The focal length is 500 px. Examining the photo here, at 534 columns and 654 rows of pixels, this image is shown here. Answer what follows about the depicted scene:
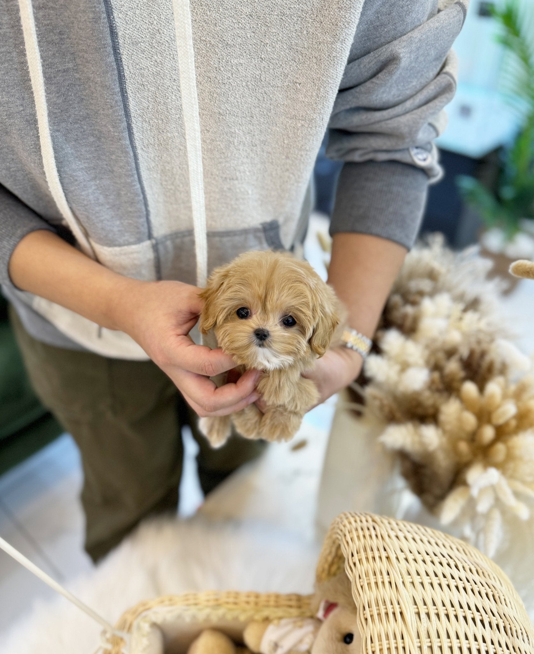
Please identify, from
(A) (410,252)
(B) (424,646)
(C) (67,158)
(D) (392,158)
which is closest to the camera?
(B) (424,646)

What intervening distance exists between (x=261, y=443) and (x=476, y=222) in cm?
150

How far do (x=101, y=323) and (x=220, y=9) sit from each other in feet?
1.19

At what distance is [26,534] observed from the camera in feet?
4.37

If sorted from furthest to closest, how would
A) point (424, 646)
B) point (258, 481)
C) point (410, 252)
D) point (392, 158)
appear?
1. point (258, 481)
2. point (410, 252)
3. point (392, 158)
4. point (424, 646)

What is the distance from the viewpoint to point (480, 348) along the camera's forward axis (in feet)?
2.48

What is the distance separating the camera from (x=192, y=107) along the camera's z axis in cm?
53

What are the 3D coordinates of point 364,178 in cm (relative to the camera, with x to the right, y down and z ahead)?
(13, -20, 68)

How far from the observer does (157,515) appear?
1.01 metres

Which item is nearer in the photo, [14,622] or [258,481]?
[14,622]

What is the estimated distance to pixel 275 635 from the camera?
0.64 metres

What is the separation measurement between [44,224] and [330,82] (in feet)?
1.30

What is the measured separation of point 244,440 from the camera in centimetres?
112

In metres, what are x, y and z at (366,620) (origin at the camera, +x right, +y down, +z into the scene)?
(0.09, 0.27, 0.47)

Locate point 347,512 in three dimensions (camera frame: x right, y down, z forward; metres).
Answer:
(0.09, 0.21, 0.58)

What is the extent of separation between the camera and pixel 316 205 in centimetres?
264

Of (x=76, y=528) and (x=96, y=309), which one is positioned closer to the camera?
(x=96, y=309)

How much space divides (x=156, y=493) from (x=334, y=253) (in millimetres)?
638

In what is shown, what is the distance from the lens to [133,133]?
55 centimetres

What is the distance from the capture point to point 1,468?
1.31m

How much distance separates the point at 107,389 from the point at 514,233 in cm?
167

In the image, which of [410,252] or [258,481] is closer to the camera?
[410,252]

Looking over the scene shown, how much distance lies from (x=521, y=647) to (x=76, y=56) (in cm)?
72
